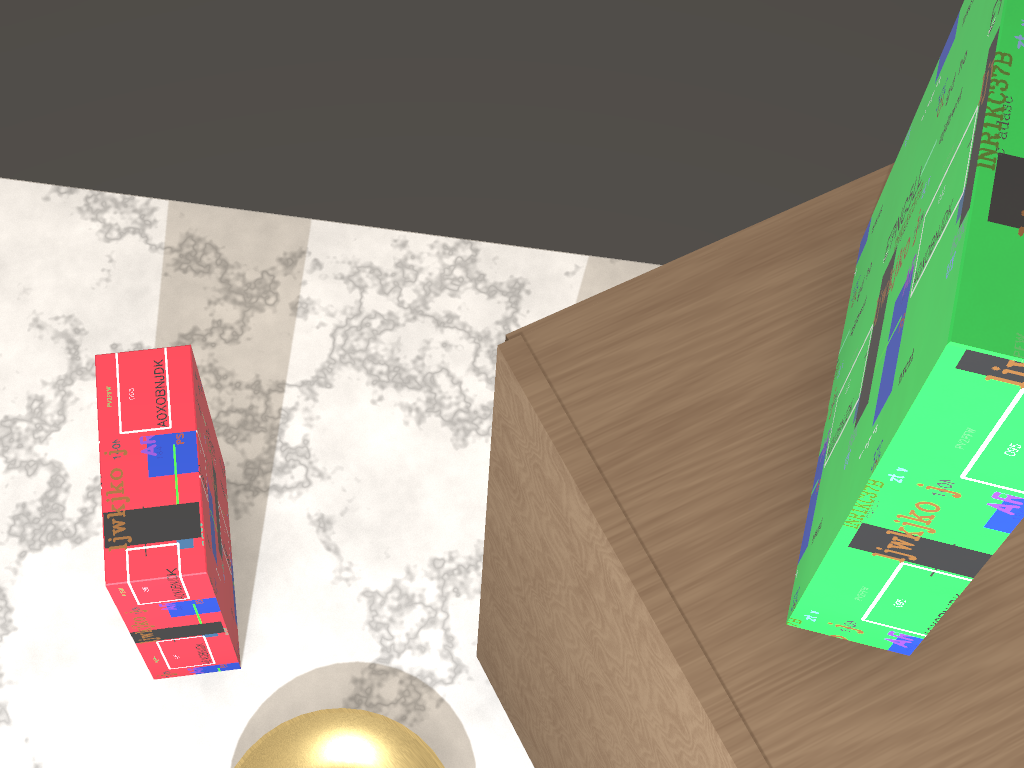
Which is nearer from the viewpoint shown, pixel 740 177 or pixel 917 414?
pixel 917 414

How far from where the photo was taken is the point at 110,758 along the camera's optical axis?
4.100 ft

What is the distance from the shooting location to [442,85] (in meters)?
2.373

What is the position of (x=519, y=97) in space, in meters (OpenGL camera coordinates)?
(0.010, 0.381, -2.369)

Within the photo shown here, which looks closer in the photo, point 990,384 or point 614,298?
point 990,384

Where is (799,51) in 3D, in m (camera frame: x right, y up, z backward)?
(0.391, 0.452, -2.418)

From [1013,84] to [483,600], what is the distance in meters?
0.660

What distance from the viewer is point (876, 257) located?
78.3 cm

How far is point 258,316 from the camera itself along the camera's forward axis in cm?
140.3

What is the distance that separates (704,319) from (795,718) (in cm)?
19.5

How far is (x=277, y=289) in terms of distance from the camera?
55.67 inches

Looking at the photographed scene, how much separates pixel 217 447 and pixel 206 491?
141 millimetres

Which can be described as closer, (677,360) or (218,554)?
(677,360)

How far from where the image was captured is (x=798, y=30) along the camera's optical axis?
2434mm

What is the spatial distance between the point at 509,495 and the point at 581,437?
14.2 centimetres

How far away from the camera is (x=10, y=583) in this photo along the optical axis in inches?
51.24

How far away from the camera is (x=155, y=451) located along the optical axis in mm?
1127
